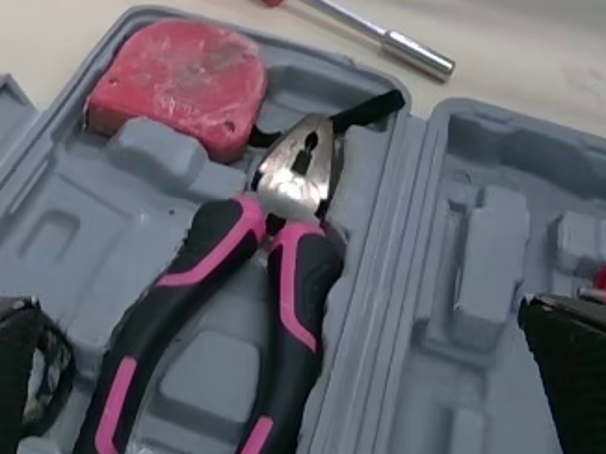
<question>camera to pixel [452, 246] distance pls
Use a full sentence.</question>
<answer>Along the camera's viewing axis, pixel [452, 246] is 25.5 cm out.</answer>
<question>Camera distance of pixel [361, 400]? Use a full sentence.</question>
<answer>From the viewpoint of this photo, pixel [361, 400] is 20.5 cm away.</answer>
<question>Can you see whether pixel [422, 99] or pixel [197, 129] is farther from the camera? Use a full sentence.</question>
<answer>Of pixel [422, 99] and pixel [197, 129], the one sitting further away is pixel [422, 99].</answer>
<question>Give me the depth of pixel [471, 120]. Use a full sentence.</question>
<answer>Pixel [471, 120] appears at a camera distance of 29.0 cm.</answer>
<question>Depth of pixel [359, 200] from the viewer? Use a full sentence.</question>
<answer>The camera is separated from pixel [359, 200] by 25.9 cm.</answer>
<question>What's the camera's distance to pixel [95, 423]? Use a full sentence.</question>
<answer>The depth at pixel [95, 423] is 18.2 cm.</answer>
